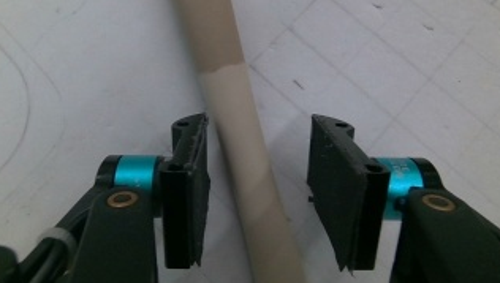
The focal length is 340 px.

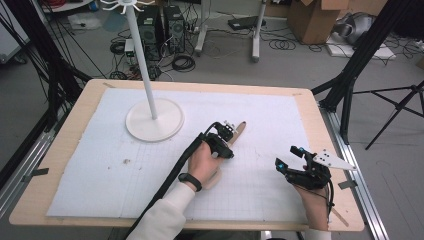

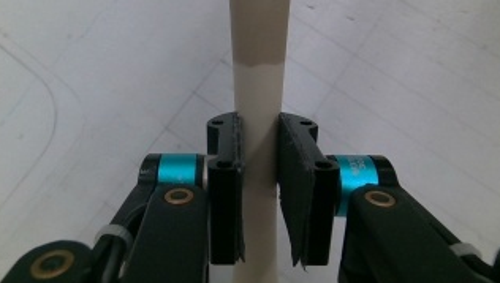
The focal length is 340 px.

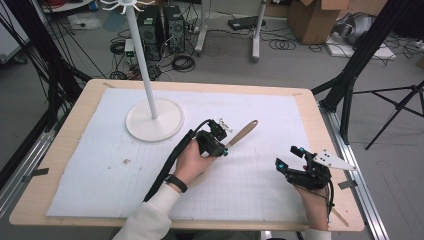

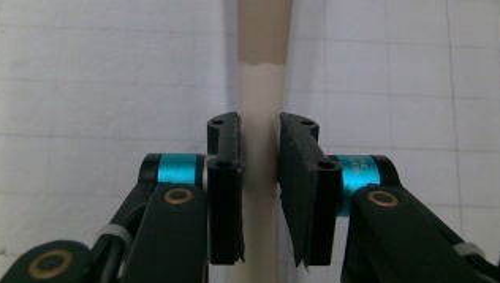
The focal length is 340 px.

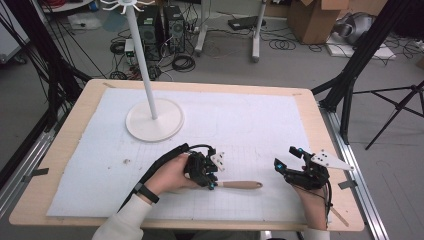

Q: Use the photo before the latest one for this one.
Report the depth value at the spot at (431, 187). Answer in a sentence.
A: The image puts the spot at (431, 187) at a depth of 12.7 cm.
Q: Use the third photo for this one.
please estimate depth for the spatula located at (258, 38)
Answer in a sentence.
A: From the look of it, the spatula located at (258, 38) is 8.4 cm from the camera.
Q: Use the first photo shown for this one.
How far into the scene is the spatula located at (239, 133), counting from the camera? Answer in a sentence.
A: The spatula located at (239, 133) has a depth from the camera of 10.7 cm.
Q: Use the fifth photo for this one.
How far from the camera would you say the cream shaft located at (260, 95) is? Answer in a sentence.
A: From the look of it, the cream shaft located at (260, 95) is 9.6 cm from the camera.
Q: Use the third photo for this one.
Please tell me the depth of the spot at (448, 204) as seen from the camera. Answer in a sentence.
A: From the lens, the spot at (448, 204) is about 14.8 cm away.
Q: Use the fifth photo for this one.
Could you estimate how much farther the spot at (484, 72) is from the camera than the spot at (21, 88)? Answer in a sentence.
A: The depth of the spot at (484, 72) exceeds that of the spot at (21, 88) by 2.1 cm.
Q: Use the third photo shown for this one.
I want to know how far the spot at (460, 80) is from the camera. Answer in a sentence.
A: The image puts the spot at (460, 80) at a depth of 16.2 cm.
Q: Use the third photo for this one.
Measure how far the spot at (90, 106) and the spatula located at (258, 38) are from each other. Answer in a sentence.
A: Taking depth into account, the spot at (90, 106) and the spatula located at (258, 38) are 9.4 cm apart.
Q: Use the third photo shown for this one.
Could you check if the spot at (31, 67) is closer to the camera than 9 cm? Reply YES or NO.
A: NO
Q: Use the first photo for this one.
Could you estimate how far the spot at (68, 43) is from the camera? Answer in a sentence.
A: The spot at (68, 43) is at a depth of 11.4 cm.
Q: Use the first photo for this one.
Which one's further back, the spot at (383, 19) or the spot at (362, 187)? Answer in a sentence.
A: Of the two, the spot at (383, 19) and the spot at (362, 187), the farther is the spot at (383, 19).
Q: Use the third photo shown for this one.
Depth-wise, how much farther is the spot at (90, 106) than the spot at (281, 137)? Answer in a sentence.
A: The distance from the camera to the spot at (90, 106) exceeds that to the spot at (281, 137) by 4.9 cm.
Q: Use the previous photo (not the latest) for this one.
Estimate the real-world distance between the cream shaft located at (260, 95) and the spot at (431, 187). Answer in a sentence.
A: A straight line from the cream shaft located at (260, 95) to the spot at (431, 187) would be 7.5 cm long.
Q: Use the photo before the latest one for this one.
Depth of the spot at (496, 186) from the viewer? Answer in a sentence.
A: The distance between the lens and the spot at (496, 186) is 13.0 cm.
